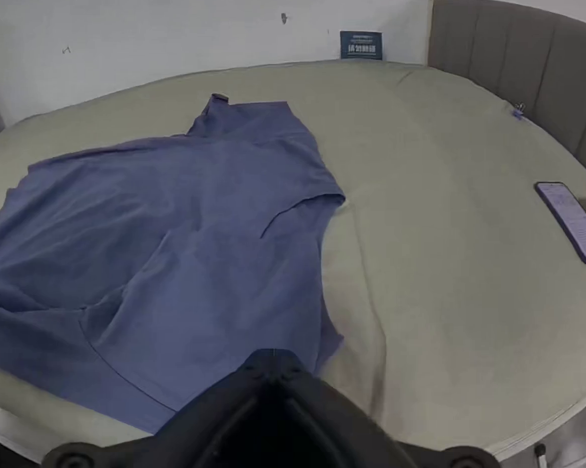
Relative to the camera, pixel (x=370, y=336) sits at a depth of 8.7 inches.
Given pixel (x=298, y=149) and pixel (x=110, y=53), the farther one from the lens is pixel (x=110, y=53).
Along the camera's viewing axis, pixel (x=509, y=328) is 8.1 inches out.
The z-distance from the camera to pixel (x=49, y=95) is 36.4 inches.
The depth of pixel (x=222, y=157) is 15.0 inches.
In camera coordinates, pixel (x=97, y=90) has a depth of 38.2 inches.
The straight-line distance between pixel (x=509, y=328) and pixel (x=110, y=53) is 57.3 inches.
